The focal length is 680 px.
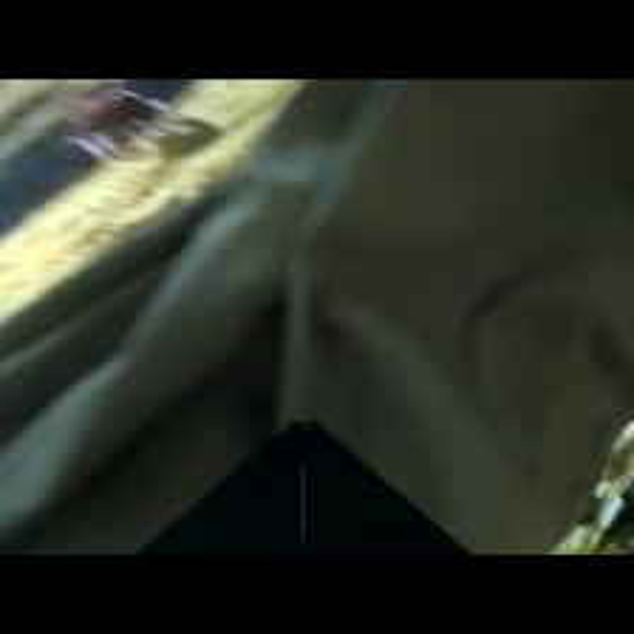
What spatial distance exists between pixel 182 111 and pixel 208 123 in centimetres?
1.2

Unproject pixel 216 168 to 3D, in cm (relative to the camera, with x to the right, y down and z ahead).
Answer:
(-3.5, -6.9, 29.4)

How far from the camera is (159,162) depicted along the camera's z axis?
0.29 meters

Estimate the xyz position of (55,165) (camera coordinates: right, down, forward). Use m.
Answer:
(-0.101, -0.068, 0.285)

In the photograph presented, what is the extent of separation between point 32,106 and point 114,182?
49 millimetres

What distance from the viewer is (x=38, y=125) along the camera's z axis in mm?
290

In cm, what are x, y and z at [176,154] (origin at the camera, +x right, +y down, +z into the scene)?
(-5.1, -7.5, 29.2)

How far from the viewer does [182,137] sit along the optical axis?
0.29 m

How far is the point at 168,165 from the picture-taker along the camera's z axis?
11.44 inches

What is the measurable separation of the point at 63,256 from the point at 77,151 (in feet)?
0.15

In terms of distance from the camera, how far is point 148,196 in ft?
0.94

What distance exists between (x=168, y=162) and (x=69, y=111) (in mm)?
47

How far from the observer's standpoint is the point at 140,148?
29.0 centimetres

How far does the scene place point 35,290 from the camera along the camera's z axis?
277 mm

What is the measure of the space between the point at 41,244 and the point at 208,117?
0.09m

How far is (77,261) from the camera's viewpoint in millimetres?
280

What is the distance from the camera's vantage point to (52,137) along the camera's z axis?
11.30 inches
